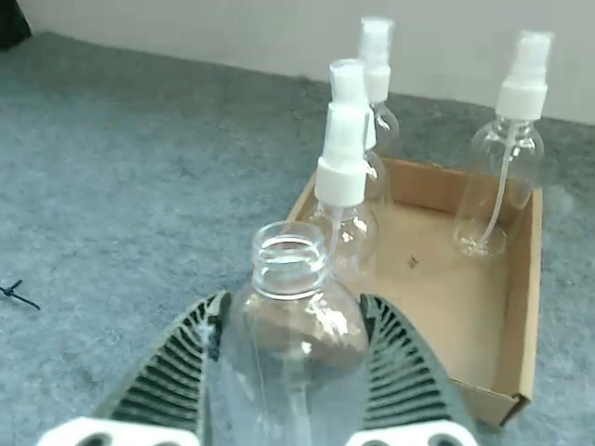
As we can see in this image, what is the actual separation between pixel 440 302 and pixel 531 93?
0.447 feet

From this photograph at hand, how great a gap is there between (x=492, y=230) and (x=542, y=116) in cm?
18.3

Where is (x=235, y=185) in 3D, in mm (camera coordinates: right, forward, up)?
(-64, 373, 34)

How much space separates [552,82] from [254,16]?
1.030ft

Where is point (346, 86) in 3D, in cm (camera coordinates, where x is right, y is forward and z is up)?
(1.9, 20.3, 6.6)

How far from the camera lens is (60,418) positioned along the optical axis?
243mm

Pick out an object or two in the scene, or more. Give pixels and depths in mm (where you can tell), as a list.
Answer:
- box [526, 279]: 243 mm
- clear bottle [289, 325]

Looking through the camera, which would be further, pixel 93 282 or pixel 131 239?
pixel 131 239

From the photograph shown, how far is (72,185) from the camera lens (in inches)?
15.33

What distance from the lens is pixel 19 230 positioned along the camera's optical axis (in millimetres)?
354

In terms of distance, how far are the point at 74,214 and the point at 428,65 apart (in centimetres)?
36.2

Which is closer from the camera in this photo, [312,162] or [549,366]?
[549,366]

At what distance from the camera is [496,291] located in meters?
0.279

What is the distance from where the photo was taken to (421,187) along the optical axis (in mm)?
322

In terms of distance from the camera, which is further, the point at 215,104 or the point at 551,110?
the point at 215,104

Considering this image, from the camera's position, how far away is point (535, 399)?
23.2 centimetres

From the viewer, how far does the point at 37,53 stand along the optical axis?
1.944 feet

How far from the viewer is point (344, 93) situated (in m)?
0.205
